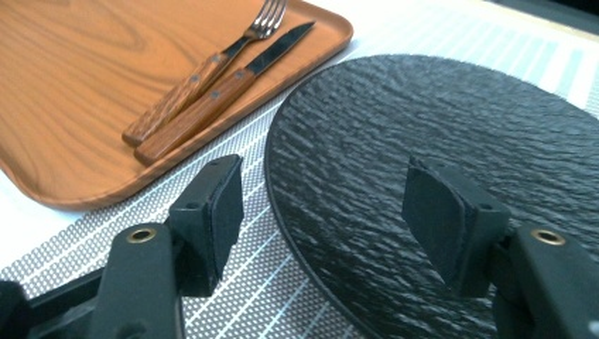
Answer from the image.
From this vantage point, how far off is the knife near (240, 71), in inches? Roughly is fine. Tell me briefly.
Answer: Roughly 8 inches.
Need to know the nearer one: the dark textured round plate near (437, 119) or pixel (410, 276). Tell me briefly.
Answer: Pixel (410, 276).
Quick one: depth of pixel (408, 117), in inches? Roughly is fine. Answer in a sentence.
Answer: I'd say 8 inches.
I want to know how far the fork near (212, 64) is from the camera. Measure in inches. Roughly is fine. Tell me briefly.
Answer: Roughly 8 inches from the viewpoint.
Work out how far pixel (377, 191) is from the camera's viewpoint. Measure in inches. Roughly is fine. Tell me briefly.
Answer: 6 inches or so.
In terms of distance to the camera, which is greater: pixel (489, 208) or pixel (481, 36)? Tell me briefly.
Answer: Pixel (481, 36).
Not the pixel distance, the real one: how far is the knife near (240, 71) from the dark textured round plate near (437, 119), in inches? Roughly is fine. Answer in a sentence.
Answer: My estimate is 5 inches.
